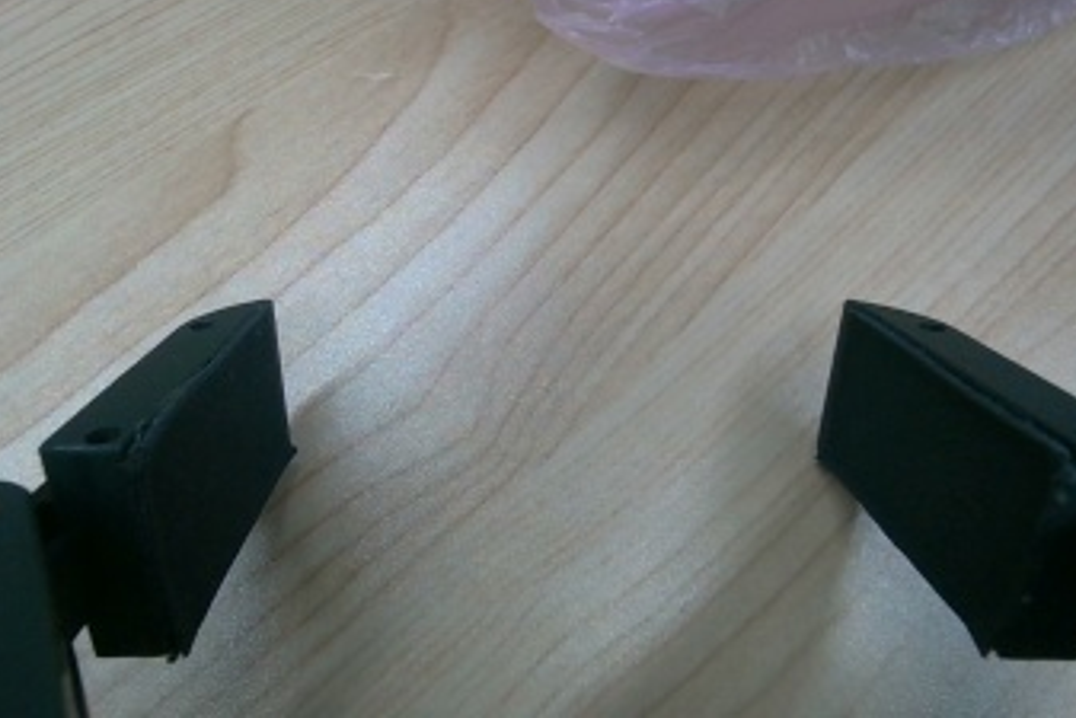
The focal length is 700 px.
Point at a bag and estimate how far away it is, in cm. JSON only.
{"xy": [815, 17], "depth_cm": 14.1}
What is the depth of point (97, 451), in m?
0.061
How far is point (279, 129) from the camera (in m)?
0.128
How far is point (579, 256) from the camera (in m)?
0.116
